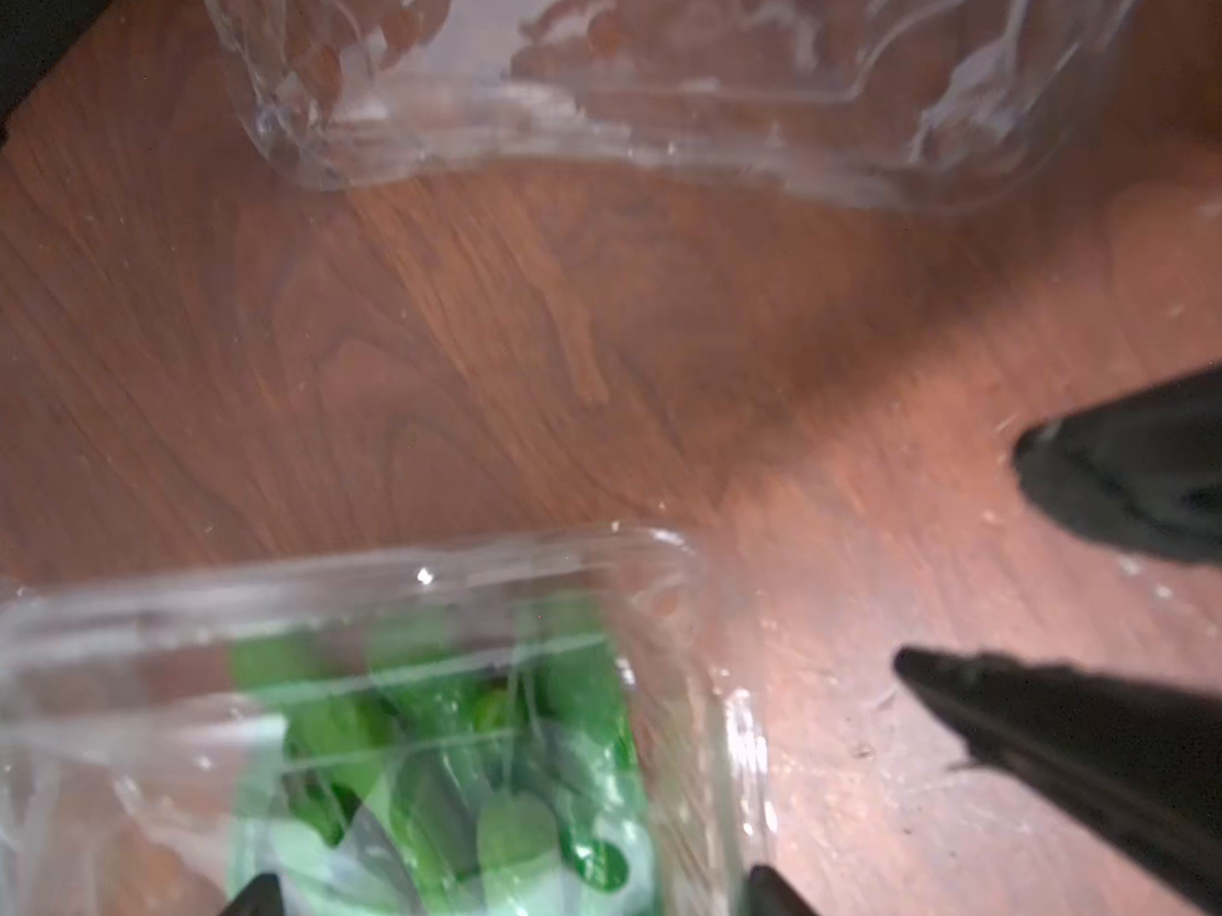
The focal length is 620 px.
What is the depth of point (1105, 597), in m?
0.128
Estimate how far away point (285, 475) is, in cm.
16.4
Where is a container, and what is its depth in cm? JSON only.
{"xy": [857, 88], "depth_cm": 12.4}
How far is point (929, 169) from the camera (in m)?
0.124
